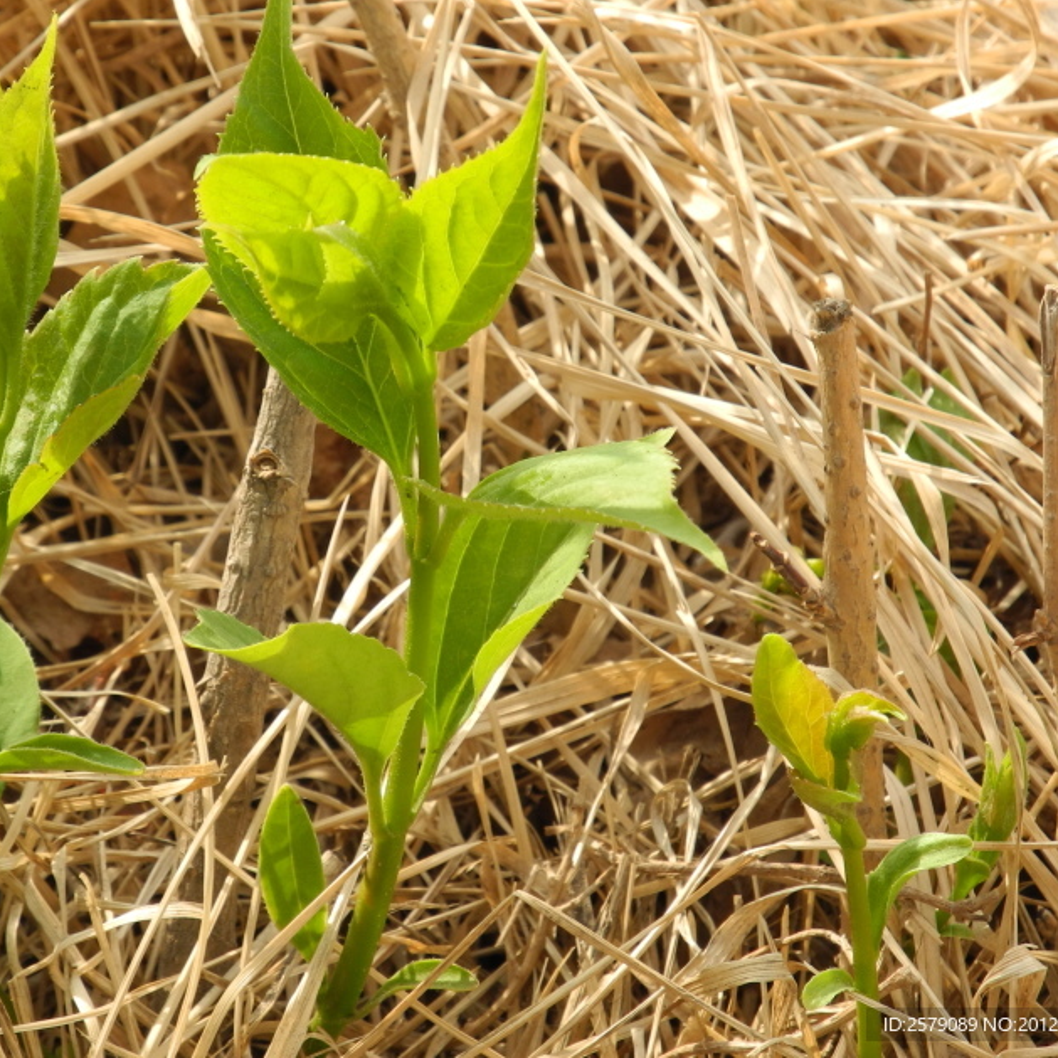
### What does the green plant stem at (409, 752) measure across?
Around 0.2 inches, I'd say.

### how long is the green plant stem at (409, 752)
close to 4.1 inches

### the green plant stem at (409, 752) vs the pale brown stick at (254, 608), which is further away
The pale brown stick lies farther out.

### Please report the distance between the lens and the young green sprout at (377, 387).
12.5 inches or so.

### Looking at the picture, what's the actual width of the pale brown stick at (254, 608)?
Something like 0.4 inches.

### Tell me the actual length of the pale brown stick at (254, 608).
Best guess, 4.1 inches.

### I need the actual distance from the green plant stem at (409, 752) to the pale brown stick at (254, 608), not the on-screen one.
It's about 2.3 inches.

